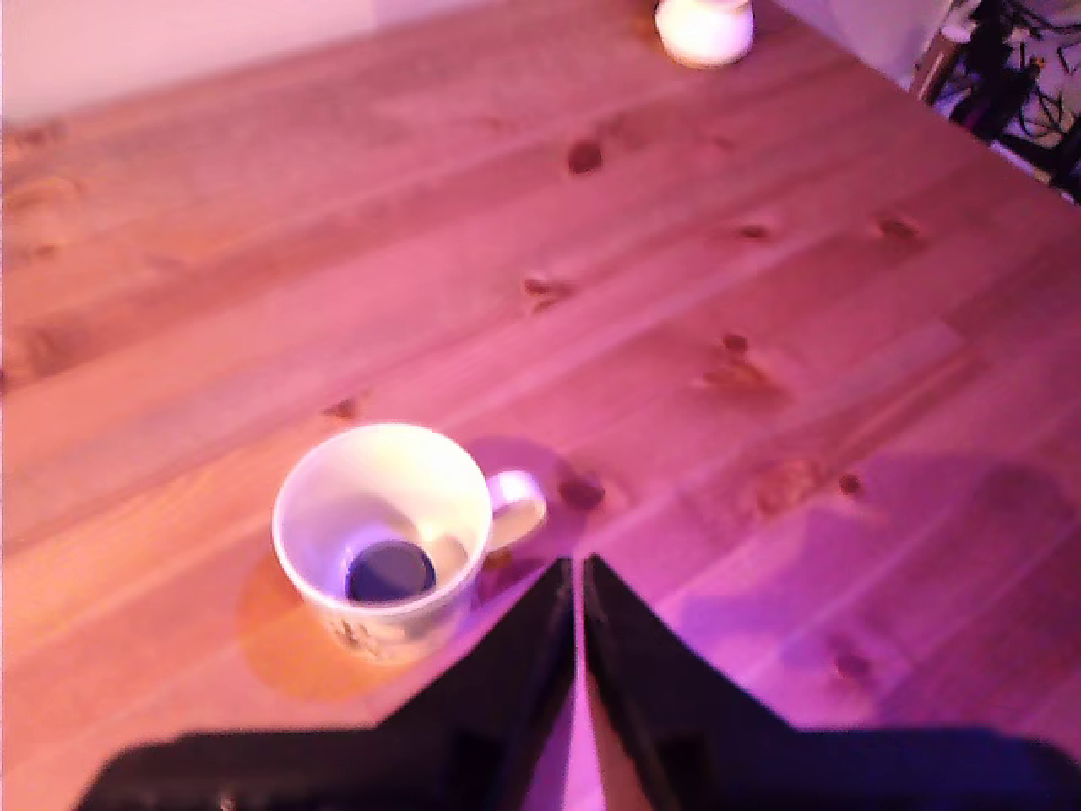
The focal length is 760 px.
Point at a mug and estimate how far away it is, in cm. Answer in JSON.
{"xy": [396, 482], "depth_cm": 34.8}
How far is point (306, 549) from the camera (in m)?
0.32
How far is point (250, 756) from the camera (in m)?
0.06
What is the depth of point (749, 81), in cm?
64.0
